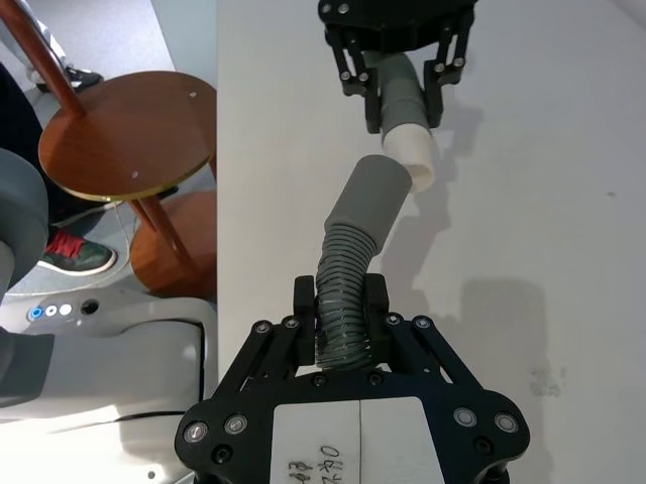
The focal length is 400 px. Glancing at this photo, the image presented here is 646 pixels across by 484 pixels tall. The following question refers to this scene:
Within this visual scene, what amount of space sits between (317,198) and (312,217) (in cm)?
1.8

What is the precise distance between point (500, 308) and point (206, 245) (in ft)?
2.45

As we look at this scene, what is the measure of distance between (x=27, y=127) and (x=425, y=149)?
93.7 centimetres

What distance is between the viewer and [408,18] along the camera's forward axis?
204 millimetres

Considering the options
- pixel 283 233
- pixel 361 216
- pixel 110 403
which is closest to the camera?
pixel 361 216

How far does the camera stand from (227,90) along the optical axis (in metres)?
0.38

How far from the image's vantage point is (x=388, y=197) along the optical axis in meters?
0.17

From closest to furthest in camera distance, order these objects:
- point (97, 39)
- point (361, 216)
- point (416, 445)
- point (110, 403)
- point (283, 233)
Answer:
point (416, 445), point (361, 216), point (283, 233), point (110, 403), point (97, 39)

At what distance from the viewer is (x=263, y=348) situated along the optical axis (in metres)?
0.15

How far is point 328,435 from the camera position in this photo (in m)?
0.10

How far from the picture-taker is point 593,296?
0.819ft

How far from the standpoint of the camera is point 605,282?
254 mm

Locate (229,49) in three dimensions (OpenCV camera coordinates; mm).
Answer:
(-100, -201, 413)

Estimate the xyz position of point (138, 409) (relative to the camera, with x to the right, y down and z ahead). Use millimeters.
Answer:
(-249, 226, 526)

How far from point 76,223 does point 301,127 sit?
3.043 ft

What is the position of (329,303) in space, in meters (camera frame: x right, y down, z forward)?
(0.002, 0.024, 0.158)

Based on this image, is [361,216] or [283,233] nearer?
[361,216]

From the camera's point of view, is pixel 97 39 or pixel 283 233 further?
pixel 97 39

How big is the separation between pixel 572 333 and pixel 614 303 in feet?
0.12

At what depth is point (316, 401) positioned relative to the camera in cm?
11.2

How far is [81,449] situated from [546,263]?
612 mm

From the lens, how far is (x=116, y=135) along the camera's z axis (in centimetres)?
65.4

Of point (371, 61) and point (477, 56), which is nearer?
point (371, 61)
